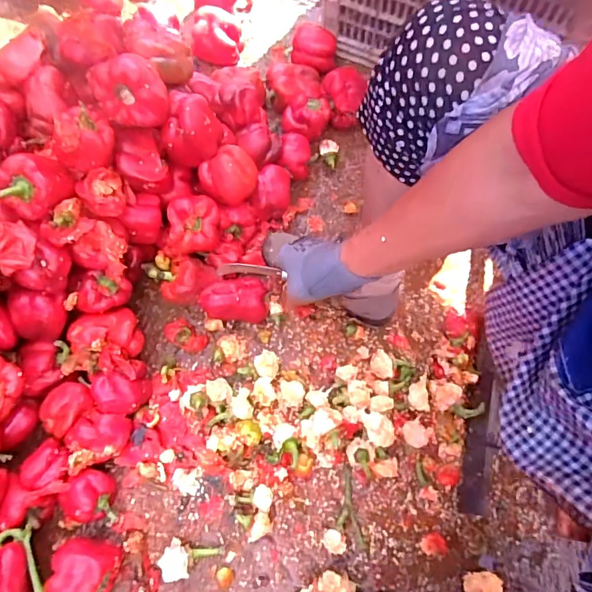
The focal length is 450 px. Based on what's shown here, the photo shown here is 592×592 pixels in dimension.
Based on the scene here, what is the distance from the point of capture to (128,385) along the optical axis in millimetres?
656

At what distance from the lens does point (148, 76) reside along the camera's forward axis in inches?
23.58

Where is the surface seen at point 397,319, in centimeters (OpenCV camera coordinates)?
(17.3, 4.0, 76.1)

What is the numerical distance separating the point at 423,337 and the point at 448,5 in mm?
510

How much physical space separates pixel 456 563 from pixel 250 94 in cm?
80.3

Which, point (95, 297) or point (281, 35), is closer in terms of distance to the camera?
point (95, 297)

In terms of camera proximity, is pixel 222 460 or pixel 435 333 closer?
pixel 222 460

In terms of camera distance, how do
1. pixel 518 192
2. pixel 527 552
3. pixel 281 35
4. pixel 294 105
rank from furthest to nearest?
1. pixel 281 35
2. pixel 294 105
3. pixel 527 552
4. pixel 518 192

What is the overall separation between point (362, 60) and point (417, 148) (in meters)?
0.66

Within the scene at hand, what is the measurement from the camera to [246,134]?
0.76m

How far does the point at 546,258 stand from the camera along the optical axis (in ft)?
1.29

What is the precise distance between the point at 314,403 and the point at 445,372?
0.22 metres

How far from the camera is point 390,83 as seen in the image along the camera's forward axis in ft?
1.28

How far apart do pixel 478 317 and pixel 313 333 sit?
28.4 cm

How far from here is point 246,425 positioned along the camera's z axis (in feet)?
2.16

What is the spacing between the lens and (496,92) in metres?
0.35

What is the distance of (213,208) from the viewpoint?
70.8 cm

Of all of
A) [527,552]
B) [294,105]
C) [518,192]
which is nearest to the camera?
[518,192]

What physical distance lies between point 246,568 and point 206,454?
0.17 metres

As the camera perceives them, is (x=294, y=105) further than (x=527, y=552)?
Yes

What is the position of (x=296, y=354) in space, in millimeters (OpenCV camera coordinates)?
(1, 97, 742)

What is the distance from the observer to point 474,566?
0.63 m

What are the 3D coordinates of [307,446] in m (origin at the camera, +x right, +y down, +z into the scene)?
(0.016, 0.224, 0.666)
